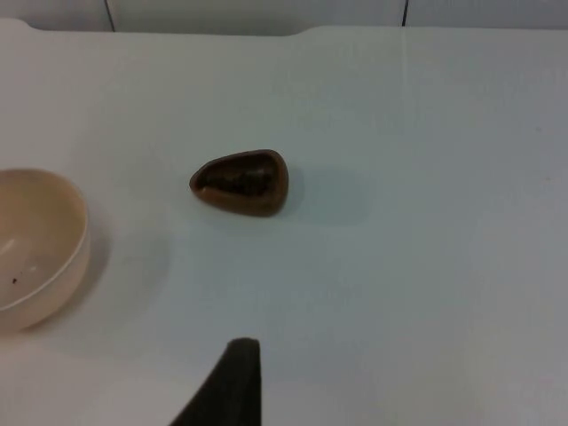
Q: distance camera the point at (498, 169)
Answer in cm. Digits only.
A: 54.0
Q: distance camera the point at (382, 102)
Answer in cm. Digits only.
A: 61.5
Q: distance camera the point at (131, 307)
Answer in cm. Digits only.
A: 44.8
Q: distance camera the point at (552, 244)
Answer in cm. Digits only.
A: 47.9
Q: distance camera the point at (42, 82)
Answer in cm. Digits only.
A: 65.6
